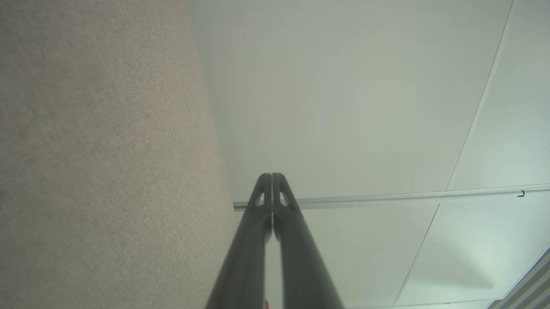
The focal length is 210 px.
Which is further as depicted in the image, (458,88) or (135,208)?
(458,88)

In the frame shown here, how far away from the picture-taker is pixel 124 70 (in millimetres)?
184

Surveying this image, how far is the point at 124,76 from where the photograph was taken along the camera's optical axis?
18.5 cm

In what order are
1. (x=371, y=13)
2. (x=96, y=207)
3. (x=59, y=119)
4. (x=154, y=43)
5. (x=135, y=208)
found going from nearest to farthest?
(x=59, y=119) < (x=96, y=207) < (x=135, y=208) < (x=154, y=43) < (x=371, y=13)

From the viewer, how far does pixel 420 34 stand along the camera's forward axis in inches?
20.78

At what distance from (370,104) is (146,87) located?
577 mm

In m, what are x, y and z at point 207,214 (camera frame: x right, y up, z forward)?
(-0.108, -0.110, 0.355)

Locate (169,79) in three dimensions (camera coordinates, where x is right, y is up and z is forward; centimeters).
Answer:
(-12.5, 8.4, 25.7)

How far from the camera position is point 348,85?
0.59 m

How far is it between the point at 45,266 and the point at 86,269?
30 mm

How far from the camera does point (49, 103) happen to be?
12.4cm

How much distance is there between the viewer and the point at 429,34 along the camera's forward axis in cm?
52.6

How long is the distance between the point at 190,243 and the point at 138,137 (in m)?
0.17

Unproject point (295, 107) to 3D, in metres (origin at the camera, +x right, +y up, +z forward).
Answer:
(0.069, 0.120, 0.625)

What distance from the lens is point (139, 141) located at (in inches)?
7.85

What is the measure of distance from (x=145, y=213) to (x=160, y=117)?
10.1cm

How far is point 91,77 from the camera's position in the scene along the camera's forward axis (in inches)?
5.98

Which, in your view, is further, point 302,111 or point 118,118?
point 302,111

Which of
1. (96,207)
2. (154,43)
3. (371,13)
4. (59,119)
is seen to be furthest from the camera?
(371,13)

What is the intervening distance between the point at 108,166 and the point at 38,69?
0.08m

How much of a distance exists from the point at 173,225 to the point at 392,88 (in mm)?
625

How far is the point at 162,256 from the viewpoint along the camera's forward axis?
0.23m

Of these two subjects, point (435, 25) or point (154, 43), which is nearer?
point (154, 43)
